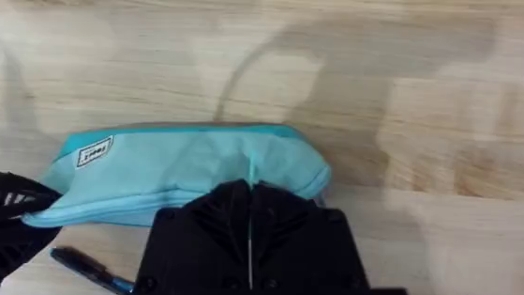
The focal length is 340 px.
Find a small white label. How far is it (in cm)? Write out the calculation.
Position in the image: (90, 153)
Edges: (78, 159), (112, 142)
Size in pixels = sqrt((112 - 78)**2 + (159 - 142)**2) = 38 px
Actual size ~ 3.0 cm
Distance = focal length * actual size / size in pixels = 340 * 3.0 / 38 = 26.8 cm
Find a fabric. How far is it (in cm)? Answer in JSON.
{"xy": [124, 173], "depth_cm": 23.8}
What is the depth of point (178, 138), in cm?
26.1
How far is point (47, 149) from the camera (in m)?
0.329
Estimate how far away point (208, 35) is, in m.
0.285
